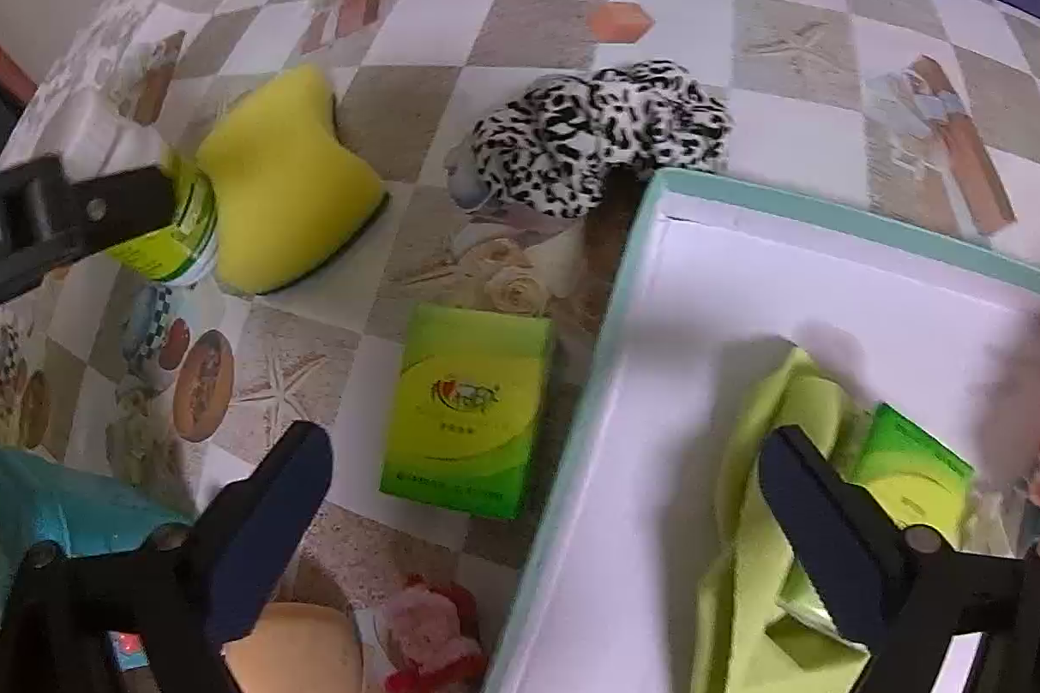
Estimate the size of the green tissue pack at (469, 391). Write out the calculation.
True size ≈ 6.2 cm
Edges: (447, 508), (485, 312)
Size in pixels = √((485 - 447)² + (508 - 312)²) = 200 px
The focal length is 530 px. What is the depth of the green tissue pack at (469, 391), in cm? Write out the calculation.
Depth = focal length · true size / size in pixels = 530 · 6.2 / 200 = 16.4 cm
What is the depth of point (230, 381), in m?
0.197
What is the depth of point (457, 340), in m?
0.162
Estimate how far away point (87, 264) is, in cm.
24.4
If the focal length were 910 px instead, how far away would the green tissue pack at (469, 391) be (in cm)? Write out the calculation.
Depth = focal length · true size / size in pixels = 910 · 6.2 / 200 = 28.2 cm
